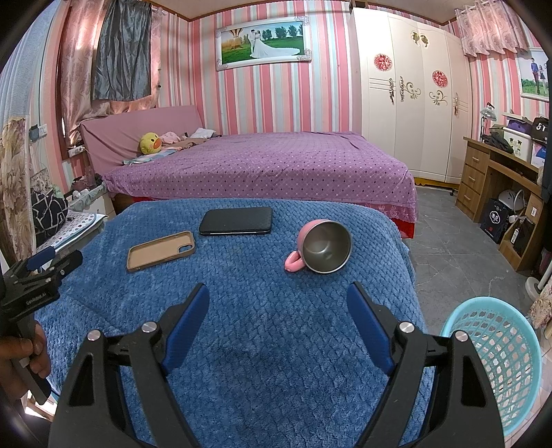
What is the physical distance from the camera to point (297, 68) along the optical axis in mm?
2207

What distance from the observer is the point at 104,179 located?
1186 mm

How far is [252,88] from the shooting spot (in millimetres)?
2436

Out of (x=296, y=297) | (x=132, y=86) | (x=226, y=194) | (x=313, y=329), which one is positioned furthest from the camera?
(x=132, y=86)

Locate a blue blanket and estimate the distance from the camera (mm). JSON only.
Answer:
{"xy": [241, 344], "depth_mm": 215}

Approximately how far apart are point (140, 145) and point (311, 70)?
222.5cm

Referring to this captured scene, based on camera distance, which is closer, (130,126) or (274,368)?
(274,368)

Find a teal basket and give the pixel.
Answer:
(497, 365)

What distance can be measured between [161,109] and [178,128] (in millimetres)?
366

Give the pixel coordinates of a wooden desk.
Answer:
(483, 172)

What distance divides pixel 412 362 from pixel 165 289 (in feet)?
1.083

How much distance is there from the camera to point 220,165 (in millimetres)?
1086

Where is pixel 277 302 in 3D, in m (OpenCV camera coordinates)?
(0.000, 0.100, 0.268)

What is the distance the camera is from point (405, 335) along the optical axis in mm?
62

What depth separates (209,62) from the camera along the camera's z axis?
7.427ft

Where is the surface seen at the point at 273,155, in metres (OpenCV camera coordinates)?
(-0.020, -0.395, 1.128)

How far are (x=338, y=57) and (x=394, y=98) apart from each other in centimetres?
99.2

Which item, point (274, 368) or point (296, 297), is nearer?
point (274, 368)

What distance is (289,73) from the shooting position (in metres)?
2.265

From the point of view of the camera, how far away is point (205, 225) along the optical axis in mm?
428
